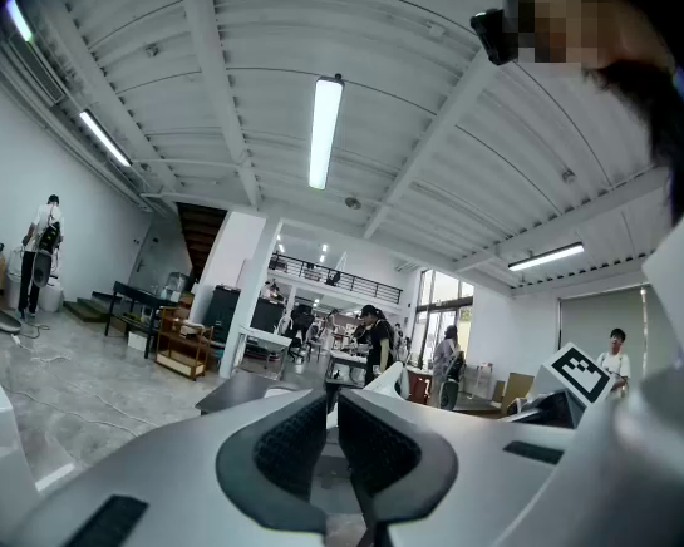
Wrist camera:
Which of these two is further from the camera: point (481, 374), point (222, 180)?
point (481, 374)
Which of these two is further from the camera: point (365, 137), point (168, 207)?
point (168, 207)
Taking depth into account, what's the distance between point (156, 335) and point (375, 158), in feet?
12.2ft
Depth to point (375, 158), please. [feet]
6.3ft
Quick one: depth of point (156, 335), in feet?
6.4ft
How much is the distance from point (250, 152) to point (365, 137), in feet?
4.8ft
